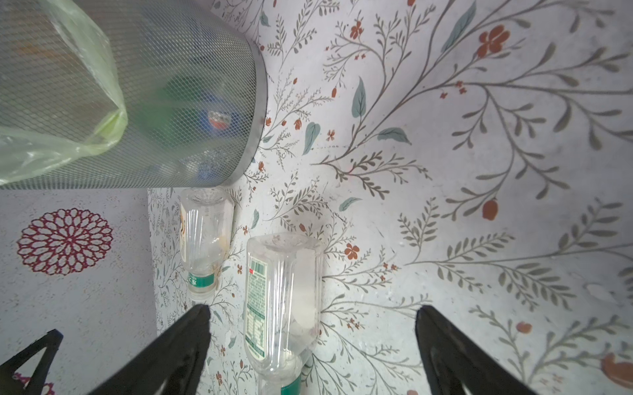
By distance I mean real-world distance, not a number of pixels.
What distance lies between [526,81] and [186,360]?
204 millimetres

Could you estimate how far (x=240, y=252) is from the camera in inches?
12.45

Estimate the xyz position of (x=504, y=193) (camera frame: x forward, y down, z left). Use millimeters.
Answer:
(126, 1, -109)

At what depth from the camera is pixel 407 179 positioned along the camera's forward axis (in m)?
0.163

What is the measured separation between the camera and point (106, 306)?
0.590 meters

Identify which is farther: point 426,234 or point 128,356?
point 128,356

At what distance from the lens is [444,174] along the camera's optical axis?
147mm

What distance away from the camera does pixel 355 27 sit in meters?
0.197

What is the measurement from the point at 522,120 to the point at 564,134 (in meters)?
0.018

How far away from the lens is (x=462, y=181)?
140mm

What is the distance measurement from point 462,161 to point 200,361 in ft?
0.559

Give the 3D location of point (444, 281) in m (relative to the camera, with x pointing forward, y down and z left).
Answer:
(0.145, 0.055, -0.086)

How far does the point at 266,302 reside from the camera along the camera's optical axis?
0.175m

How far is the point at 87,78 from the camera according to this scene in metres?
0.160

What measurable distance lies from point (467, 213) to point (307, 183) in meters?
0.140

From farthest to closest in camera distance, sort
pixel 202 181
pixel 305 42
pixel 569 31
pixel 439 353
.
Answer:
pixel 202 181
pixel 305 42
pixel 569 31
pixel 439 353

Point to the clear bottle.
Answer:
(280,300)

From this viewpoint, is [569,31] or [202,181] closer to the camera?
[569,31]
